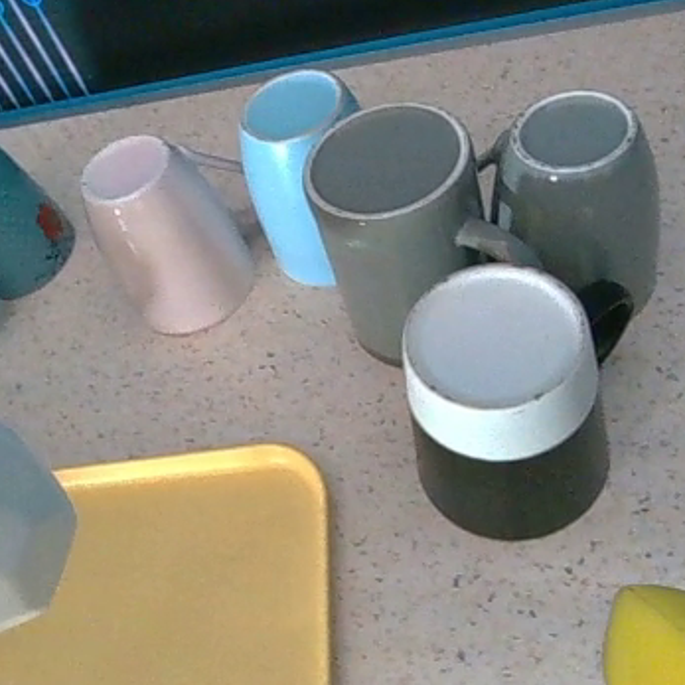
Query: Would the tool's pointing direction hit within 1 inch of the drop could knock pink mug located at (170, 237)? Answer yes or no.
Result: No.
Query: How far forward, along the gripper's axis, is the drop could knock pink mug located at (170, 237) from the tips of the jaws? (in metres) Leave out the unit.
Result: 0.333
